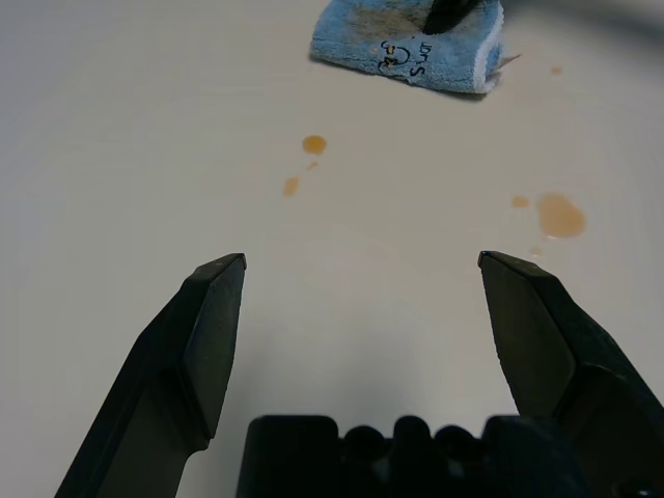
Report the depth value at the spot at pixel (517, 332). 106 mm.
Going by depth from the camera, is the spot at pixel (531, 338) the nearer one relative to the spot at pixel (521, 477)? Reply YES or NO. NO.
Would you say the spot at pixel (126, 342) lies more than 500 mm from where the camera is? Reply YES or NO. NO.
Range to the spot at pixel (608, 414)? 77 mm.
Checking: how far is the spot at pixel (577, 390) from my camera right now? 82 mm.
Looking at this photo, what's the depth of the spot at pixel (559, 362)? 86 mm.
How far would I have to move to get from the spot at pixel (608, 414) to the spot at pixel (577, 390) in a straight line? 6 mm.
